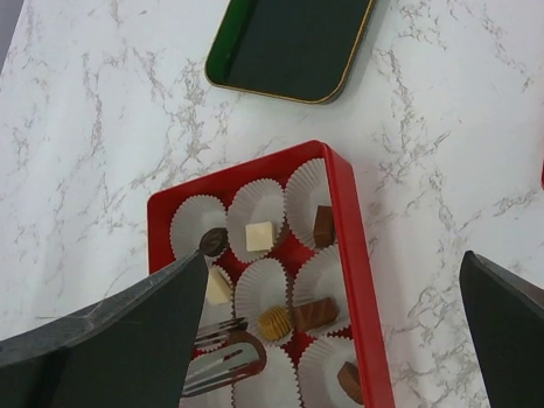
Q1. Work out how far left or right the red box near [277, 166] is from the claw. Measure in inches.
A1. left by 2.1 inches

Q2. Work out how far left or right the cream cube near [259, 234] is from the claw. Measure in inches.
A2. left by 2.8 inches

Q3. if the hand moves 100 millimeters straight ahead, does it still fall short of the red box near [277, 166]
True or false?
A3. true

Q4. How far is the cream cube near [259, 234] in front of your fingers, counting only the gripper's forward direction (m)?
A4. 0.184 meters

